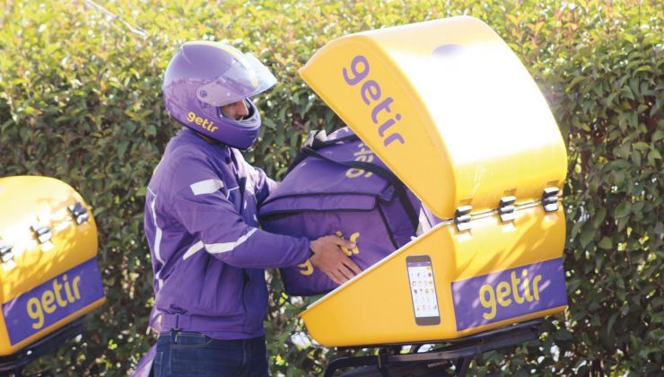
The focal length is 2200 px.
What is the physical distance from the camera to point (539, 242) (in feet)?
23.3

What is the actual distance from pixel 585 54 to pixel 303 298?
6.64ft

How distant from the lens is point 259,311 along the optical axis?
7.90 m

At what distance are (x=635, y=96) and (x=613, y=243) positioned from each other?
694 mm

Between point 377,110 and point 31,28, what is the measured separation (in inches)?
201

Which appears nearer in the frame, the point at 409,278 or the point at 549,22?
the point at 409,278

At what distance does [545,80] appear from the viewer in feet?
29.8

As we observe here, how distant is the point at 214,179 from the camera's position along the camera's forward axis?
751cm

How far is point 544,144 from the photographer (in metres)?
7.01

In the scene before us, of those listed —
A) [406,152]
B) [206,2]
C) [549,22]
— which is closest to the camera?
[406,152]

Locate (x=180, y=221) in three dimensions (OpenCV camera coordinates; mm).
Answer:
(-522, 113, 7598)

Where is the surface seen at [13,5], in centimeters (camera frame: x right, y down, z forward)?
(-182, -104, 1255)

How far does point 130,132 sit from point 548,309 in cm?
381

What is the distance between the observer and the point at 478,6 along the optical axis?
1006cm

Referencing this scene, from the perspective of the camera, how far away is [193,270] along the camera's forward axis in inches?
303

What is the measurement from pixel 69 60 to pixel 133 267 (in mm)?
1087

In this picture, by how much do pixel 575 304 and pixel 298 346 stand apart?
149cm

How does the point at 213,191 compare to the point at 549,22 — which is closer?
the point at 213,191

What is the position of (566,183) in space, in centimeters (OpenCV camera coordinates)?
(100, -2, 934)

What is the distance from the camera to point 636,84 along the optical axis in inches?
341

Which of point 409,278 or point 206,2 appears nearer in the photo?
point 409,278

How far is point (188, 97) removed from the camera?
7699 mm

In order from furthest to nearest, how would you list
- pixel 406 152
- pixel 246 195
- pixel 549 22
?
pixel 549 22 > pixel 246 195 > pixel 406 152
